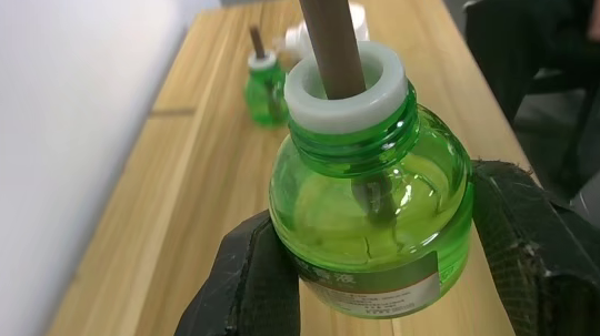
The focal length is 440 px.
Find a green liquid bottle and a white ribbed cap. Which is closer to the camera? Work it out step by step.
Green liquid bottle: pixel (266, 83), depth ≈ 35.0 cm
White ribbed cap: pixel (319, 114), depth ≈ 7.2 cm
Compare the depths: 7.2 < 35.0
Answer: white ribbed cap
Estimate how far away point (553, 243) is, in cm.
6.6
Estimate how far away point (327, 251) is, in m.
0.08
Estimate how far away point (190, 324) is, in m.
0.07
